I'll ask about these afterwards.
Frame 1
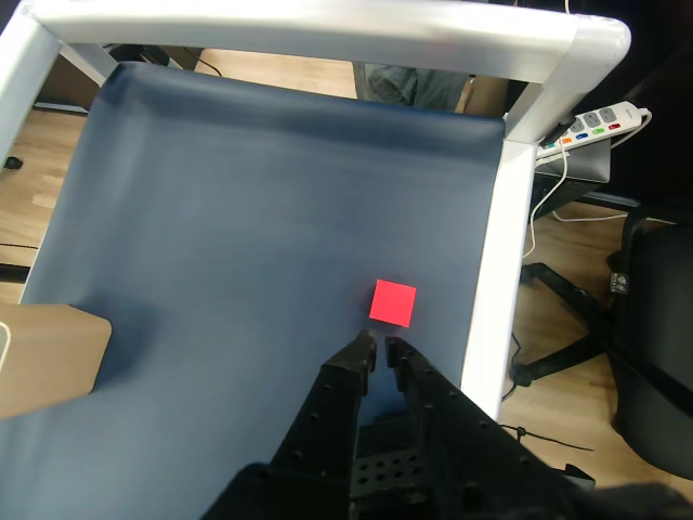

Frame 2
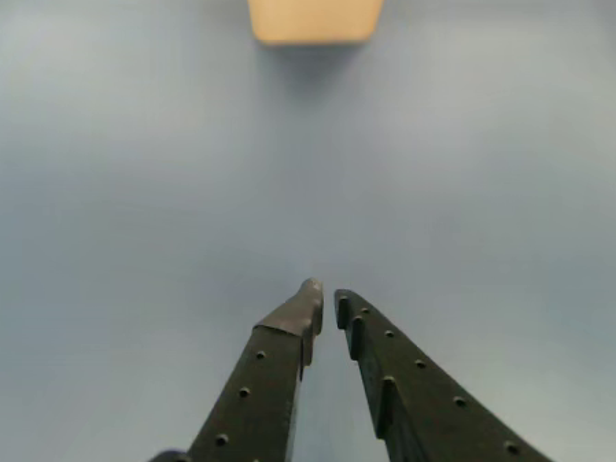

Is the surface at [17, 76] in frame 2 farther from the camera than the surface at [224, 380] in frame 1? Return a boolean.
true
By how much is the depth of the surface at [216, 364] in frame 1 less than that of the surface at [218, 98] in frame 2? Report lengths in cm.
3.3 centimetres
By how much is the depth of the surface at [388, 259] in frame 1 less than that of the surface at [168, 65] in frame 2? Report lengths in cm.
3.4 centimetres
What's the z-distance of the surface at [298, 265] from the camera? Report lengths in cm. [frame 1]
approximately 21.2 centimetres
